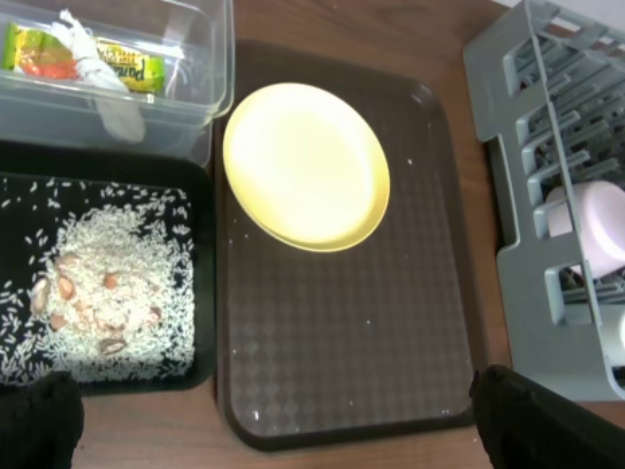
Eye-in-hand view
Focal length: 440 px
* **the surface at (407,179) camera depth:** 0.522 metres
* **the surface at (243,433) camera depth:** 0.356 metres
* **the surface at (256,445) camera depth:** 0.355 metres
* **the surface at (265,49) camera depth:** 0.474 metres
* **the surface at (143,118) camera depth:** 0.324 metres
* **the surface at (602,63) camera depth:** 0.659 metres
